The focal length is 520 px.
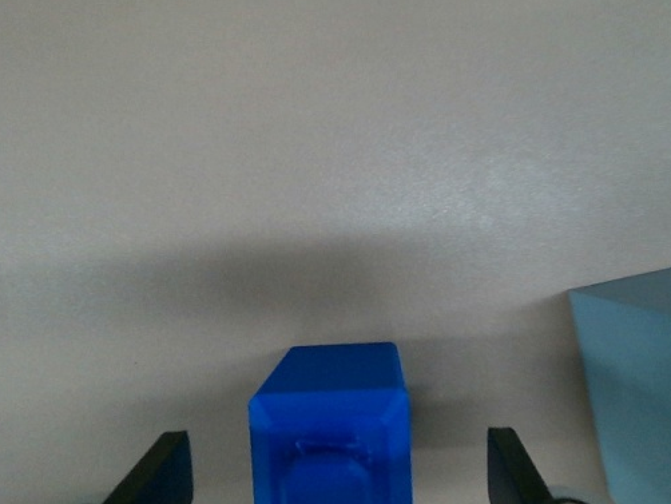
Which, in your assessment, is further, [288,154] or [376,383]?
[288,154]

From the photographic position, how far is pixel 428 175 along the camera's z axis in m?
0.202

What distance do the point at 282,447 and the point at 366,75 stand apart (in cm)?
14.1

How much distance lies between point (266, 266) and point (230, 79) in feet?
0.249

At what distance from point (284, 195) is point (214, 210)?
28mm

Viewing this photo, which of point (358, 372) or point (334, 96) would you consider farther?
point (334, 96)

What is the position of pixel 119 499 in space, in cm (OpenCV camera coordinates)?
(-4.5, 5.1, 11.0)

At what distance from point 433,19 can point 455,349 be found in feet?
0.432

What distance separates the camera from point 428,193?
0.661ft

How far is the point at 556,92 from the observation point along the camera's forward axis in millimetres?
198

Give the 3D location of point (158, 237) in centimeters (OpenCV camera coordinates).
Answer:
(-7.0, -0.6, 21.0)

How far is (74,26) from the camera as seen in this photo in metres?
0.212

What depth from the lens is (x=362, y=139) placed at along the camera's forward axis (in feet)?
0.668

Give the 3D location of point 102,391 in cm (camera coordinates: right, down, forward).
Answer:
(-9.2, 5.5, 21.1)

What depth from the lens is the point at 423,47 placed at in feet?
0.663

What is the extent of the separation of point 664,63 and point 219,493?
9.72 inches

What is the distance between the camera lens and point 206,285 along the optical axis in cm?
20.8

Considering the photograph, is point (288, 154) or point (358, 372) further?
point (288, 154)

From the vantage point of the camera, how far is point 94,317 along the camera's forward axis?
0.211 m

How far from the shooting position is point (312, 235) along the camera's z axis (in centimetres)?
20.5

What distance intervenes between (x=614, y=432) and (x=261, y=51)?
0.197 metres
